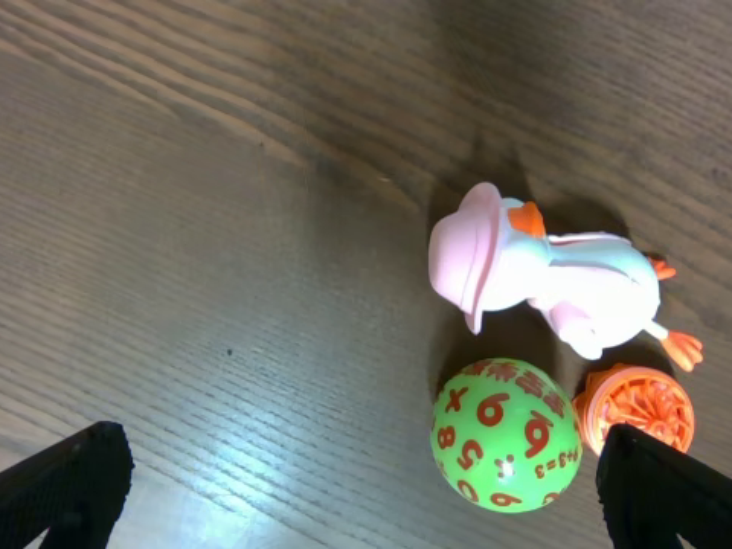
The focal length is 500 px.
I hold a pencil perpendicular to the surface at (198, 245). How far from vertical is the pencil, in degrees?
0°
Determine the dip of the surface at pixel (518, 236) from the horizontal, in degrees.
13°
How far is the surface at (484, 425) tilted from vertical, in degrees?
53°
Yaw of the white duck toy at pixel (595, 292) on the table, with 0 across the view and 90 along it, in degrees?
21°
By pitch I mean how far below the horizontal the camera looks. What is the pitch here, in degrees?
88°
